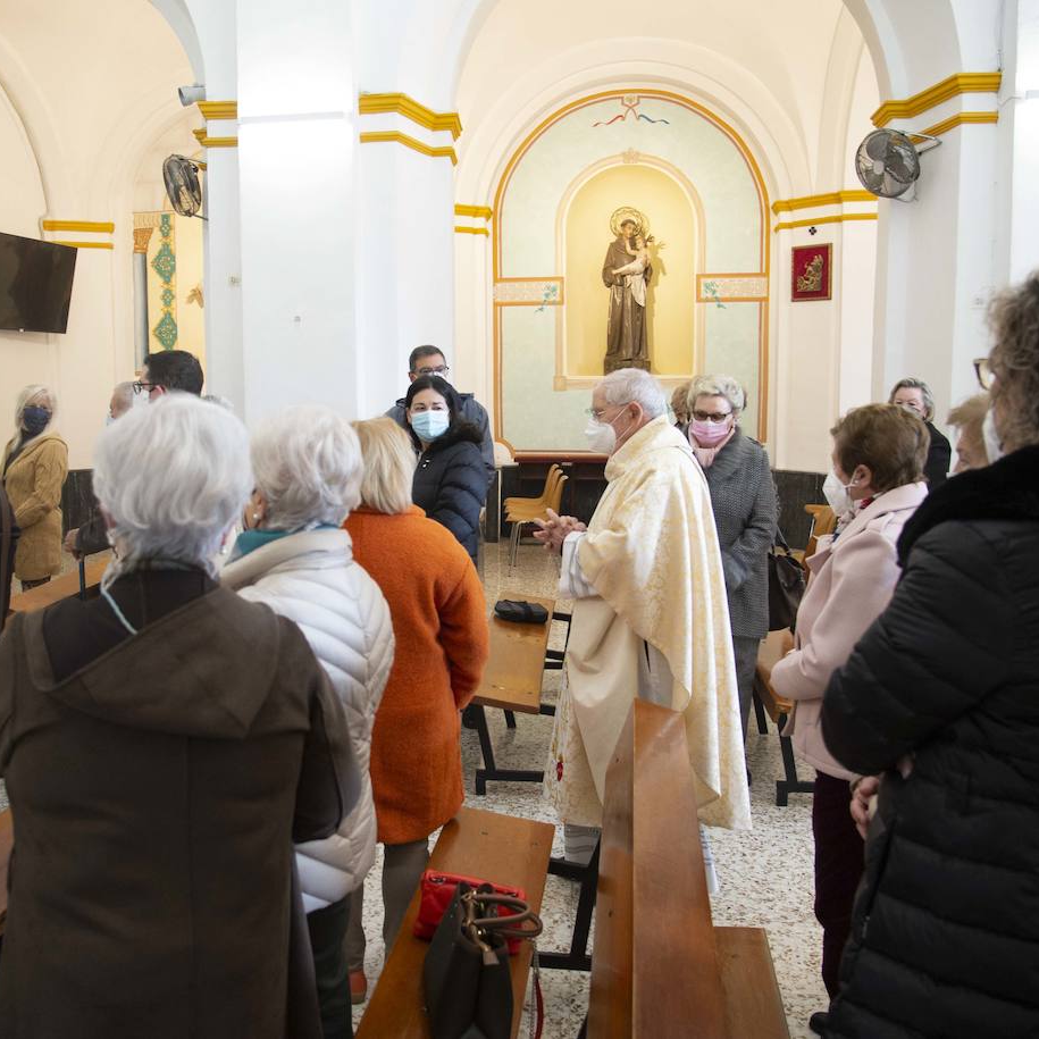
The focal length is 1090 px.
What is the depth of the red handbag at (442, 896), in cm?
241.4
